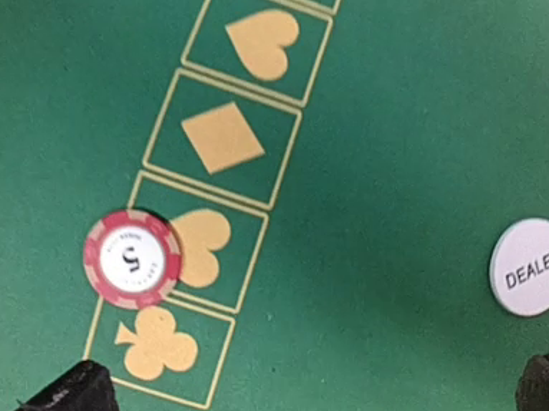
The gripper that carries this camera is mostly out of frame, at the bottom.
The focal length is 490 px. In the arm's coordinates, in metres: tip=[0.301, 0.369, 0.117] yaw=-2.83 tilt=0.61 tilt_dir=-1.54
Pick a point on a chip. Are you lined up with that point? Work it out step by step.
Chip: at (134, 258)
Where the gripper would land if it went straight down: (270, 312)
Gap right in the picture ≈ -0.055 m
Gap up in the picture ≈ 0.022 m
Picture right, in the arm's axes = (cos(yaw), sin(yaw)) = (cos(-2.83), sin(-2.83)) = (-0.952, -0.307)
Picture up, in the arm's axes = (-sin(yaw), cos(yaw)) = (0.307, -0.952)
Move = gap right × picture right + gap up × picture up = -0.055 × (-0.952, -0.307) + 0.022 × (0.307, -0.952) = (0.059, -0.004) m
Goal = tip + move = (0.301, 0.369) + (0.059, -0.004) = (0.360, 0.365) m
Length of the move = √(0.059² + (-0.004)²) = 0.059 m
Lined up (within 0.02 m)? 0.059 ≥ 0.02, so no
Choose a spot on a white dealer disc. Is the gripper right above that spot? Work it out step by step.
White dealer disc: at (531, 258)
Where the gripper would land if it went straight down: (270, 312)
Gap right in the picture ≈ 0.124 m
Gap up in the picture ≈ 0.015 m
Picture right, in the arm's axes = (cos(yaw), sin(yaw)) = (cos(-2.83), sin(-2.83)) = (-0.952, -0.307)
Picture up, in the arm's axes = (-sin(yaw), cos(yaw)) = (0.307, -0.952)
Move = gap right × picture right + gap up × picture up = 0.124 × (-0.952, -0.307) + 0.015 × (0.307, -0.952) = (-0.113, -0.052) m
Goal = tip + move = (0.301, 0.369) + (-0.113, -0.052) = (0.188, 0.317) m
Length of the move = √((-0.113)² + (-0.052)²) = 0.124 m
Lined up (within 0.02 m)? 0.124 ≥ 0.02, so no
